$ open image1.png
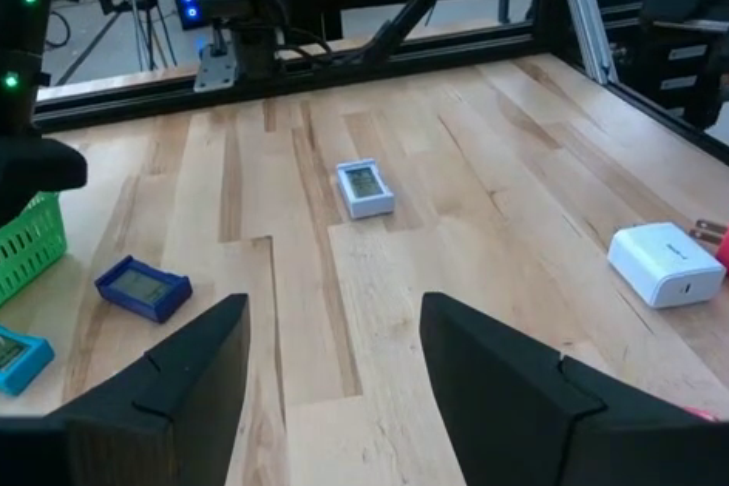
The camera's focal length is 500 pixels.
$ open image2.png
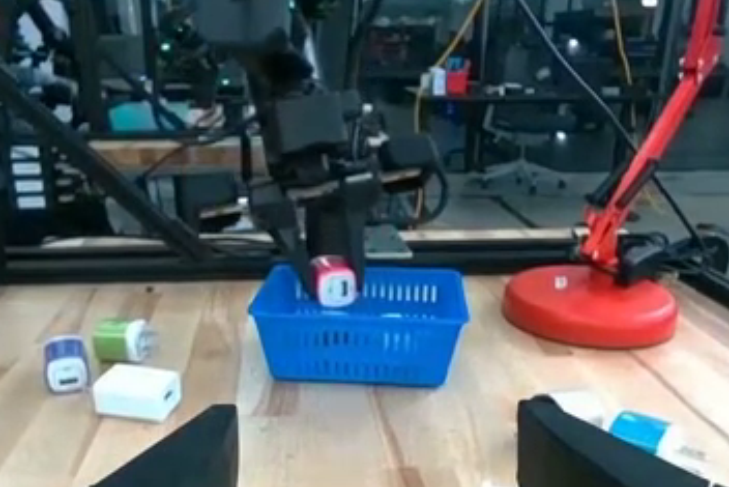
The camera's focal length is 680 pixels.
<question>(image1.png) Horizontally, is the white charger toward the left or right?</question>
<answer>Right</answer>
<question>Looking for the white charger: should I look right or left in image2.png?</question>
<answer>Left</answer>
